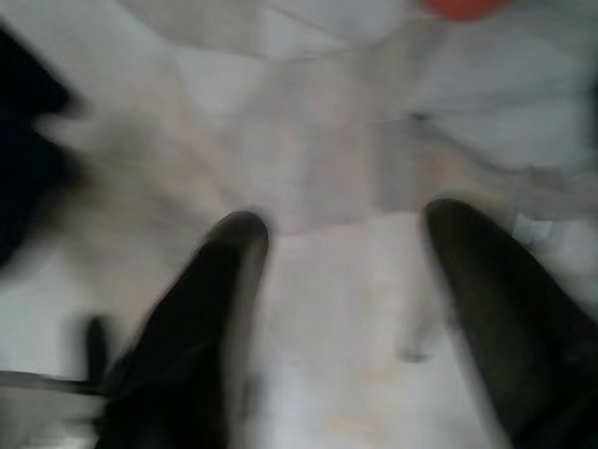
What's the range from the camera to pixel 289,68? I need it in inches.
~31.0 inches
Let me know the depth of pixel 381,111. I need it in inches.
~30.7 inches
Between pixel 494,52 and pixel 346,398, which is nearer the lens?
pixel 346,398
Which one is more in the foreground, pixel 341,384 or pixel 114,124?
pixel 341,384
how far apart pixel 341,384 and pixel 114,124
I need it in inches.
~26.8 inches
